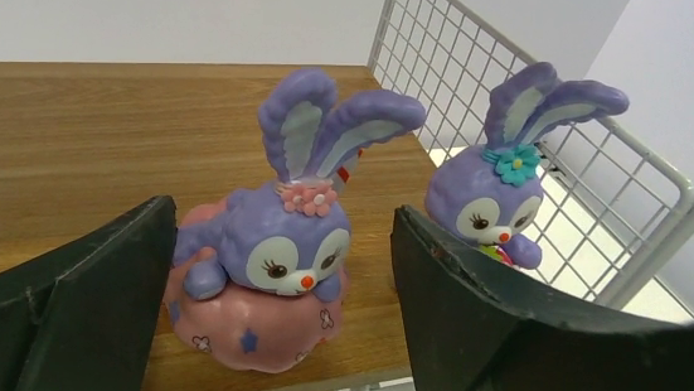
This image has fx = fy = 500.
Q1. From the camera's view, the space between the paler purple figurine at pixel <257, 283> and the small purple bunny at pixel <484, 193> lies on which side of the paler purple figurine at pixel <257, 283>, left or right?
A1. right

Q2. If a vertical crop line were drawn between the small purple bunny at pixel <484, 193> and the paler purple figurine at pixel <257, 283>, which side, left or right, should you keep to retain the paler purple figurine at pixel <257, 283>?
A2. left

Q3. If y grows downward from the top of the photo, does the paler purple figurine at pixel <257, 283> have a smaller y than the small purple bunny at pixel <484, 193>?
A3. no

